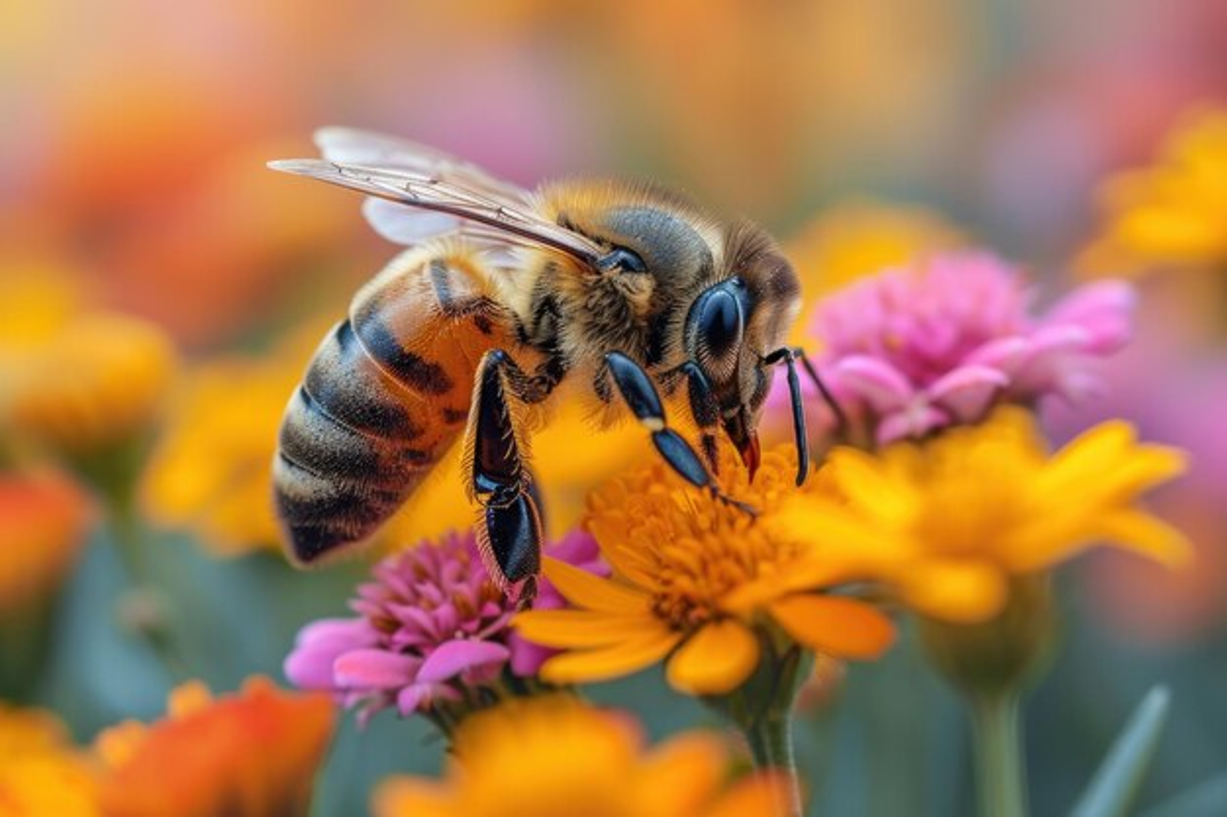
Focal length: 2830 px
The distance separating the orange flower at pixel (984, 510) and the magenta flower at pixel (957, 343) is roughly 14 millimeters.
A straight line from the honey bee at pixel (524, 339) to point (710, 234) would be 6 millimeters long.
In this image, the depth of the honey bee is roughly 73 millimeters.
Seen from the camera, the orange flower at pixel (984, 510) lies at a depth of 60 millimeters.
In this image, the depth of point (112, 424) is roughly 92 millimeters.
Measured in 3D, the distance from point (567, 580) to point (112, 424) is 29 millimeters.
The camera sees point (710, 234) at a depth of 73 millimeters.
